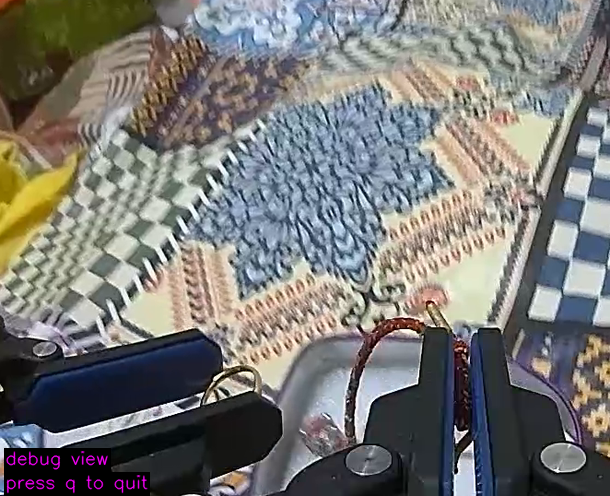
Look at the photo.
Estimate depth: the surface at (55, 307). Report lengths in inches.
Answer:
10.8
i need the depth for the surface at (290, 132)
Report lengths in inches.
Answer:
12.4
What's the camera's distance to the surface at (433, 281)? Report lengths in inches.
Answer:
8.8
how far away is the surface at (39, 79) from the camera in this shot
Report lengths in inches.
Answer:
60.5
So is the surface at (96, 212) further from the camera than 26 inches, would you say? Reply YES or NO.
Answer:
NO
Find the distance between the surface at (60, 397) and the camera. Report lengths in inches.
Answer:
5.1
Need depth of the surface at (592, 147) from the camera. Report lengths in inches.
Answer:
9.3
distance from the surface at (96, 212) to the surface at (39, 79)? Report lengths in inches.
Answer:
53.1
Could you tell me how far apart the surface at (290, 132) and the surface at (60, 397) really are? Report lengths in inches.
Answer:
8.6
